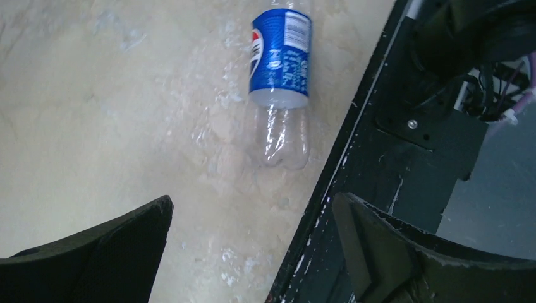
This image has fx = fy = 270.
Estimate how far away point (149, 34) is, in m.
0.29
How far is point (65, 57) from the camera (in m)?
0.29
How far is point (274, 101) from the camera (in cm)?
23.0
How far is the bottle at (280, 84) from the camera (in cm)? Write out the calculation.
Actual size ≈ 5.1 cm
Opposite edges: (250, 83), (308, 85)
Apparent size = √((308 - 250)² + (85 - 83)²) = 58 px
Depth = focal length × actual size / apparent size = 270 × 5.1 / 58 = 23.7 cm
